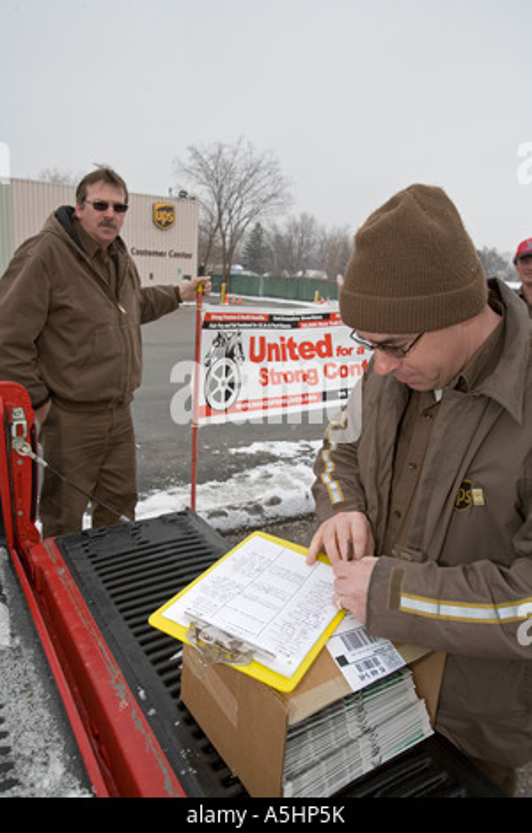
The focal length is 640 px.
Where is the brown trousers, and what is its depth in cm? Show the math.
Position in the image: (87, 467)
Edge pixels: (73, 530), (103, 408)
Apparent span = sqrt((103 - 73)^2 + (530 - 408)^2) = 126 px
Actual span: about 45.0 cm
Distance from the camera = focal length * actual span / apparent span = 640 * 45.0 / 126 = 228.6 cm
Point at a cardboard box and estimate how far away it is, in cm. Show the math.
Position in the image: (273, 711)
Edge pixels: (199, 724), (442, 672)
Apparent span = sqrt((442 - 199)^2 + (724 - 672)^2) = 249 px
Actual span: about 33.8 cm
Distance from the camera = focal length * actual span / apparent span = 640 * 33.8 / 249 = 86.9 cm
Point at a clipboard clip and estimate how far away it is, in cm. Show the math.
Position in the image: (220, 646)
Edge pixels: (187, 631), (272, 658)
Apparent span = sqrt((272 - 187)^2 + (658 - 631)^2) = 89 px
Actual span: about 12.3 cm
Distance from the camera = focal length * actual span / apparent span = 640 * 12.3 / 89 = 88.4 cm
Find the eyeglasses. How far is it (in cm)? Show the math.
Position in the image: (387, 346)
Edge pixels: (353, 341), (414, 346)
Apparent span = sqrt((414 - 353)^2 + (346 - 341)^2) = 61 px
Actual span: about 9.7 cm
Distance from the camera = focal length * actual span / apparent span = 640 * 9.7 / 61 = 101.8 cm
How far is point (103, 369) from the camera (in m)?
2.228
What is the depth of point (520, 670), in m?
1.066
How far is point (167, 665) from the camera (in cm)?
114.4
